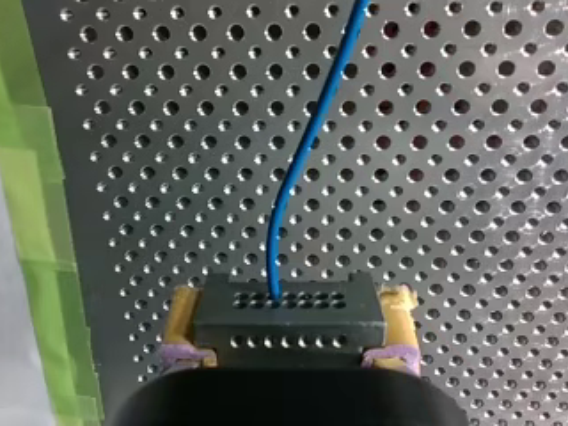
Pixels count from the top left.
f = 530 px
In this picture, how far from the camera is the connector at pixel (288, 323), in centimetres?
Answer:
11.1 centimetres
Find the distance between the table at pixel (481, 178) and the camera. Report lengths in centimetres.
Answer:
31.2 centimetres
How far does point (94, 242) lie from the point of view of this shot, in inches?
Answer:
13.9 inches
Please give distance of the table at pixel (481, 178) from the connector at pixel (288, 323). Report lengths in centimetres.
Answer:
23.5 centimetres
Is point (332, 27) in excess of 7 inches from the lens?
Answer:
Yes
